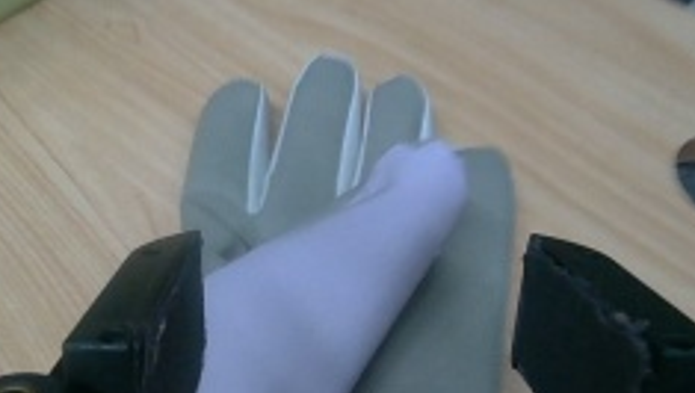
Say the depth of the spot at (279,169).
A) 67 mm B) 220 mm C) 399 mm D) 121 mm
B) 220 mm
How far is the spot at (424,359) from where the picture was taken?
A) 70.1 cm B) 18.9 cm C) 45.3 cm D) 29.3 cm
B) 18.9 cm
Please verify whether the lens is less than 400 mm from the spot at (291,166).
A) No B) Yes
B) Yes
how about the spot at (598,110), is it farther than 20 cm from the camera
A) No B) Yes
B) Yes
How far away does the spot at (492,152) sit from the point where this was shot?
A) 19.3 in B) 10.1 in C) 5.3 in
B) 10.1 in
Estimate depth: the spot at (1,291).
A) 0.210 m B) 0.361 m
A) 0.210 m
